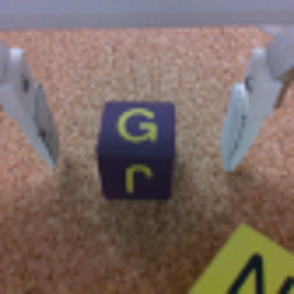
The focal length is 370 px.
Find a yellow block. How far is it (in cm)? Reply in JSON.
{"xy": [260, 264], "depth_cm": 11.5}
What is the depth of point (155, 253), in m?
0.158
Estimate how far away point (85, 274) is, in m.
0.152
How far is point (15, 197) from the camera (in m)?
0.177
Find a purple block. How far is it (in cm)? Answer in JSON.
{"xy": [148, 152], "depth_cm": 14.5}
